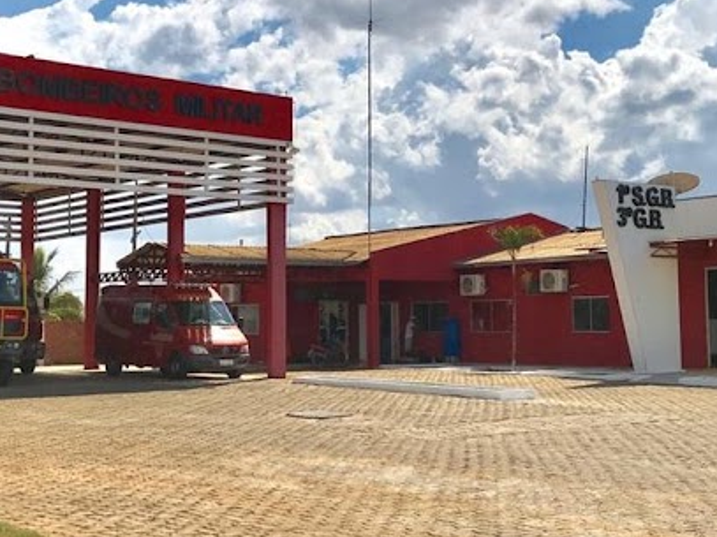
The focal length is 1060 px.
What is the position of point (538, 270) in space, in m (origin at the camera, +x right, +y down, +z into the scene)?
(5.42, 0.05, 32.23)

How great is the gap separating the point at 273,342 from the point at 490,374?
233 inches

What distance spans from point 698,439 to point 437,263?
68.0ft

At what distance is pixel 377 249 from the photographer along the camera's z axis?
33.6 metres

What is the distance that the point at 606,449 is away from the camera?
517 inches

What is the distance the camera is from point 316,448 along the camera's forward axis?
43.3 feet

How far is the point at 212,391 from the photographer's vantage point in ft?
73.9

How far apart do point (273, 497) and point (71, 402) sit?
35.9ft

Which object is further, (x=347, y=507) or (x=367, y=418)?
(x=367, y=418)

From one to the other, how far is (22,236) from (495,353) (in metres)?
15.2

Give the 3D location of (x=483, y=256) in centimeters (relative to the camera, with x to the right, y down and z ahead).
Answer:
(413, -41, 3523)

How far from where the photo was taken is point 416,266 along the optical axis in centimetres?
3392

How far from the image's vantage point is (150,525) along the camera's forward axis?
26.8 feet

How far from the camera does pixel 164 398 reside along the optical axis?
20.6 meters

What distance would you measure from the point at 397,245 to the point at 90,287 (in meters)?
9.70

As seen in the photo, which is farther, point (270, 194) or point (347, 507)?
point (270, 194)

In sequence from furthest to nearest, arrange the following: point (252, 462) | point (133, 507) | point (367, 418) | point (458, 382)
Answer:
point (458, 382) > point (367, 418) > point (252, 462) > point (133, 507)

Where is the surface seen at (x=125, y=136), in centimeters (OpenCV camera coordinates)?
(-546, -310, 2471)

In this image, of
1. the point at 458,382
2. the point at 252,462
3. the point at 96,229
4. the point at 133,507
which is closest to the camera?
the point at 133,507

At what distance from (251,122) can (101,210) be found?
21.6 feet

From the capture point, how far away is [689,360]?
1147 inches

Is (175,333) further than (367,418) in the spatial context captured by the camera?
Yes

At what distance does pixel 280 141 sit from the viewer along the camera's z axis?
2706 centimetres
